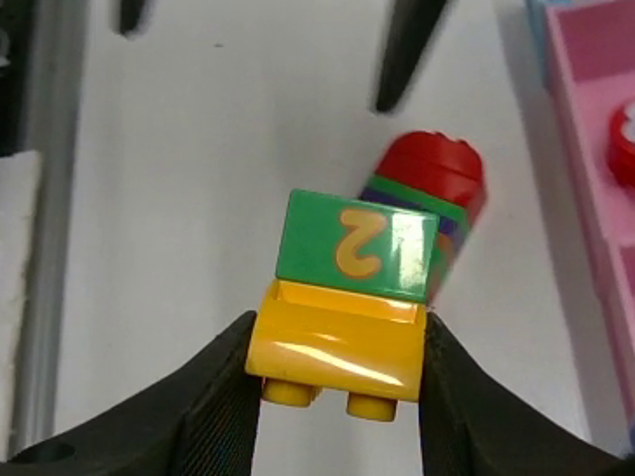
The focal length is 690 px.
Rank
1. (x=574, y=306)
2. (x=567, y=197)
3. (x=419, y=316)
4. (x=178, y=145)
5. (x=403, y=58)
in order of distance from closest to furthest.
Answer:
(x=419, y=316) → (x=403, y=58) → (x=574, y=306) → (x=567, y=197) → (x=178, y=145)

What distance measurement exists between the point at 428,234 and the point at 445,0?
5.8 centimetres

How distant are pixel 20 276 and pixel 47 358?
6.9 cm

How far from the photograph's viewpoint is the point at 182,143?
0.514 meters

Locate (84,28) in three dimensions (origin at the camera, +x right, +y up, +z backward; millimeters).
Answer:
(-199, 180, -605)

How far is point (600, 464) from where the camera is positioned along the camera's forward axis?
0.069m

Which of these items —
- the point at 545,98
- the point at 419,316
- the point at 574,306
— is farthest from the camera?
the point at 545,98

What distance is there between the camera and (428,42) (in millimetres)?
163

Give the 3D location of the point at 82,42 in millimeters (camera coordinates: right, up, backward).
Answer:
(-198, 166, -598)

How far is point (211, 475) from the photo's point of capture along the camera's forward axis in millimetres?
96

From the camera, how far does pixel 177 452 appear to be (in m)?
0.080

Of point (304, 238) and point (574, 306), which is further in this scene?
point (574, 306)

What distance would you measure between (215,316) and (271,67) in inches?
7.80

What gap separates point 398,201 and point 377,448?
5.58 inches

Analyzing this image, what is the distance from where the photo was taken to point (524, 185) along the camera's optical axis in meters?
0.416

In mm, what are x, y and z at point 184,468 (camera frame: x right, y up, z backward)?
(-16, -28, -82)

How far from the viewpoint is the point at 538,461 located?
71 mm

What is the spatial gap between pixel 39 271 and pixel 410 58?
1.342 feet

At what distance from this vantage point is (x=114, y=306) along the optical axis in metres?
0.468

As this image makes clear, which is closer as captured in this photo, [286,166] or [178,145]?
[286,166]

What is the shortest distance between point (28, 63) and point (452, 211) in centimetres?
40.3

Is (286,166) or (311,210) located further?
(286,166)

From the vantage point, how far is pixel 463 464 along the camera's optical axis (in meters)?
0.074
